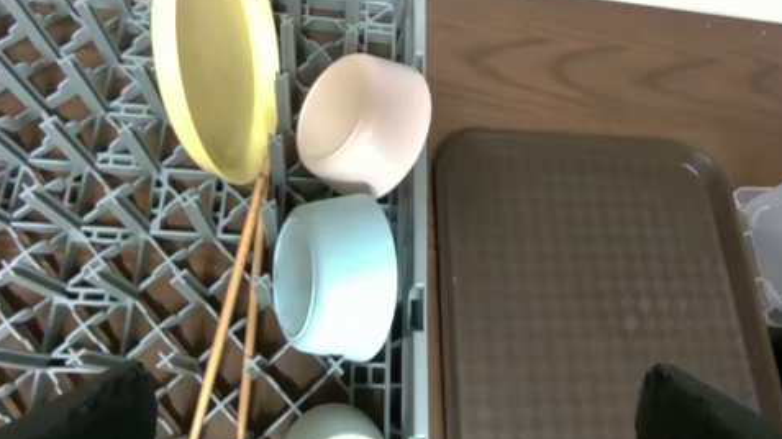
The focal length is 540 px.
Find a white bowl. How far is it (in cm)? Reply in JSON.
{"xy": [359, 123], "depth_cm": 37.4}
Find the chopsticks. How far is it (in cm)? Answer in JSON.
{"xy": [251, 320], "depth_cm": 40.2}
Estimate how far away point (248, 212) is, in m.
0.42
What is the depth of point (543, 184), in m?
0.51
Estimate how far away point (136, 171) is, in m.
0.44
